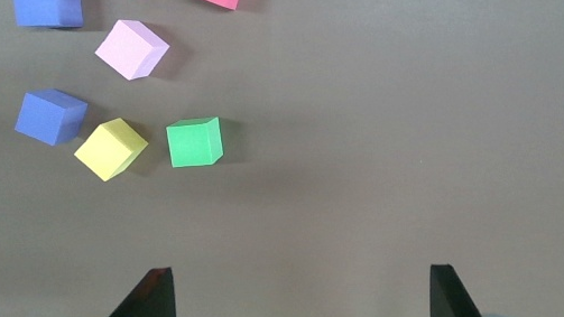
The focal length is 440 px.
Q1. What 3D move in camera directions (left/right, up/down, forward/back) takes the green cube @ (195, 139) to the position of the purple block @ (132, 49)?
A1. 8.1 centimetres to the left; 12.6 centimetres up; 2.2 centimetres back

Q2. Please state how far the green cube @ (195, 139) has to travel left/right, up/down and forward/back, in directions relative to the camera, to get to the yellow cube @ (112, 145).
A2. 12.2 centimetres to the left; 0.8 centimetres down; 0.3 centimetres forward

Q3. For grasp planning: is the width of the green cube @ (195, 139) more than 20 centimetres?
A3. no

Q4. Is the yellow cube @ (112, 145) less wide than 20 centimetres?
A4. yes

